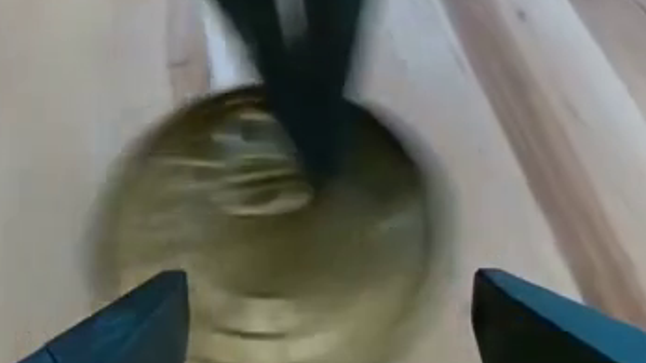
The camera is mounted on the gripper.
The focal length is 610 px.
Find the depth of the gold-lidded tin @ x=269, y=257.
~15.0 cm
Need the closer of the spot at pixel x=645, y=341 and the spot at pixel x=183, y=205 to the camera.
The spot at pixel x=645, y=341
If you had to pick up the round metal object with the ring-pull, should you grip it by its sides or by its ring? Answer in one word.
Sides
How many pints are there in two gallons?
There are 16 pints in two gallons.
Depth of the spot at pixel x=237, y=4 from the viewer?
~13.5 cm
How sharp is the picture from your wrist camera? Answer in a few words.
Quite blurry, with motion blur
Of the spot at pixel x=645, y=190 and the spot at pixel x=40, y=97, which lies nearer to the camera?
The spot at pixel x=645, y=190
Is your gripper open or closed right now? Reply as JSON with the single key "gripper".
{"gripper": "open"}
